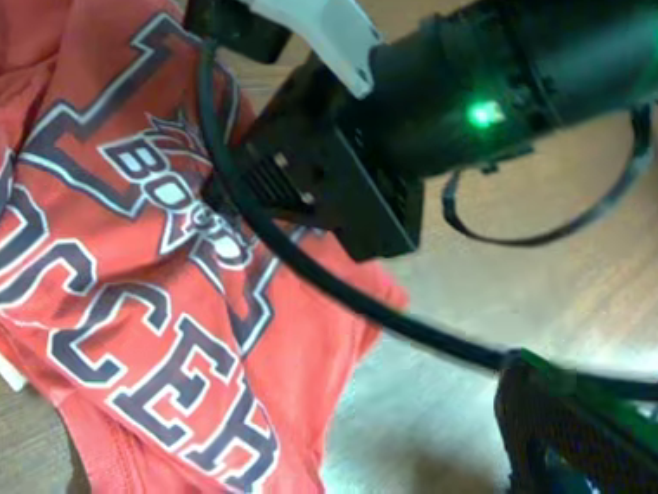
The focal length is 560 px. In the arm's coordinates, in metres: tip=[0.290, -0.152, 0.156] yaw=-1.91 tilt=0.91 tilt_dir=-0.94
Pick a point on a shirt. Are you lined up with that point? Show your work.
Shirt: pixel (80, 97)
Going straight down, the gripper lands at: (8, 348)
Error right in the picture ≈ 0.014 m
Error up in the picture ≈ 0.102 m
Picture right, in the arm's axes = (cos(yaw), sin(yaw)) = (cos(-1.91), sin(-1.91)) = (-0.333, -0.943)
Picture up, in the arm's axes = (-sin(yaw), cos(yaw)) = (0.943, -0.333)
Move = error right × picture right + error up × picture up = 0.014 × (-0.333, -0.943) + 0.102 × (0.943, -0.333) = (0.092, -0.047) m
Goal = tip + move = (0.290, -0.152) + (0.092, -0.047) = (0.382, -0.199) m
Length of the move = √(0.092² + (-0.047)²) = 0.103 m
Lined up (within 0.02 m)? 0.103 ≥ 0.02, so no
